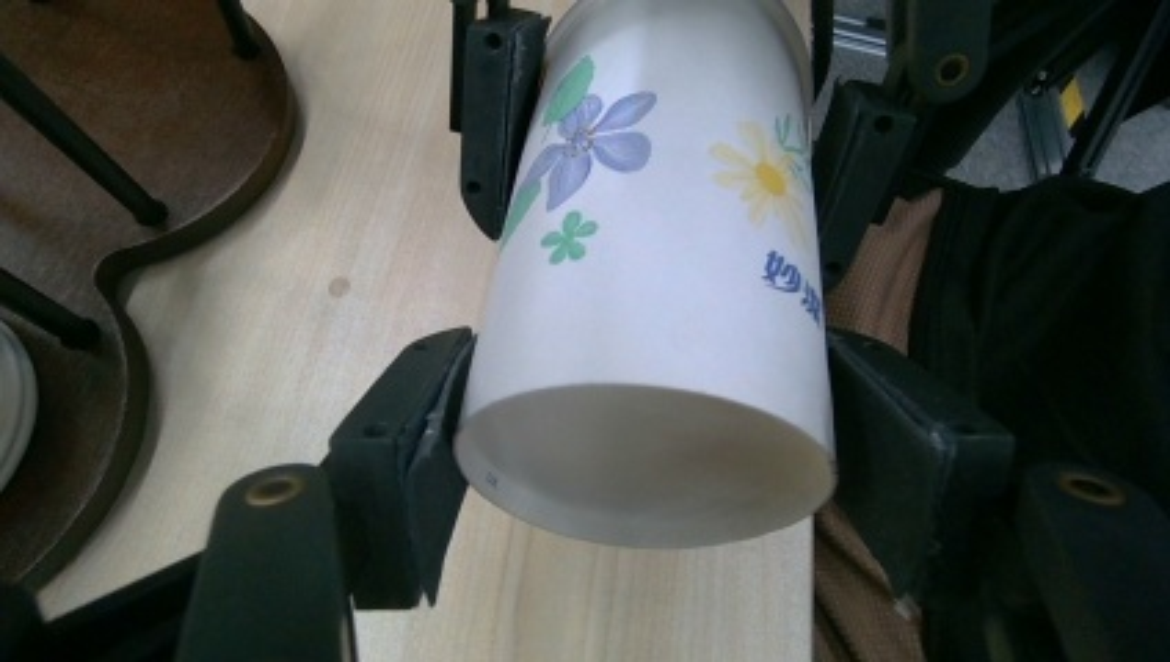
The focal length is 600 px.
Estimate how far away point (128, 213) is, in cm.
16.7
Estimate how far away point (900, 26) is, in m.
0.092
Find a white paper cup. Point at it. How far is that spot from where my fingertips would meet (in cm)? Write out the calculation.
Where the fingertips would meet: at (636, 371), depth ≈ 11.4 cm
White paper cup: at (644, 439), depth ≈ 6.9 cm
Ahead = object depth − fingertip depth = 6.9 − 11.4 = -4.5 cm
Right of the fingertips ≈ -0.3 cm
Down from the fingertips ≈ 0.5 cm
Straight-line distance = √(ahead² + right² + down²) = √((-4.5)² + (-0.3)² + 0.5²) = 4.5 cm
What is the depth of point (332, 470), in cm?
6.5
